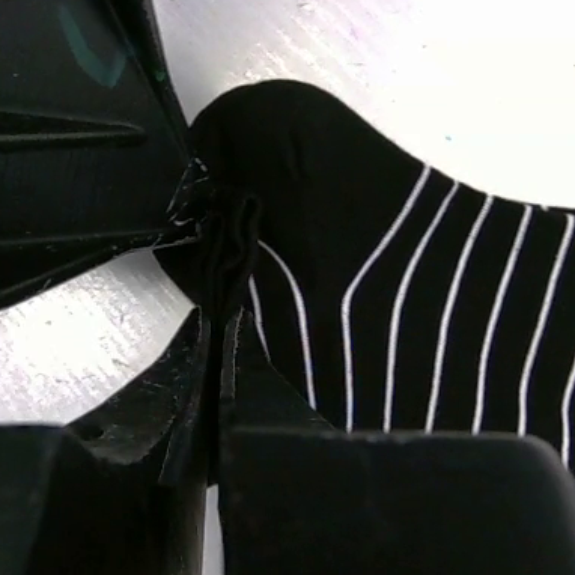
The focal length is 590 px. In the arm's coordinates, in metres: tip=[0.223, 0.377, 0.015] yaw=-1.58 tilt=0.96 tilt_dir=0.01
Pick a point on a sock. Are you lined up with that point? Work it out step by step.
Sock: pixel (429, 303)
Where the gripper would land, going straight down: (221, 324)
Error right in the picture ≈ 0.052 m
Error up in the picture ≈ 0.006 m
Picture right, in the arm's axes = (cos(yaw), sin(yaw)) = (cos(-1.58), sin(-1.58)) = (-0.009, -1.000)
Picture up, in the arm's axes = (-sin(yaw), cos(yaw)) = (1.000, -0.009)
Move = error right * picture right + error up * picture up = 0.052 * (-0.009, -1.000) + 0.006 * (1.000, -0.009) = (0.006, -0.052) m
Goal = tip + move = (0.223, 0.377) + (0.006, -0.052) = (0.229, 0.325) m
Length of the move = sqrt(0.006^2 + (-0.052)^2) = 0.052 m
Lined up (within 0.02 m)? 0.052 >= 0.02, so no
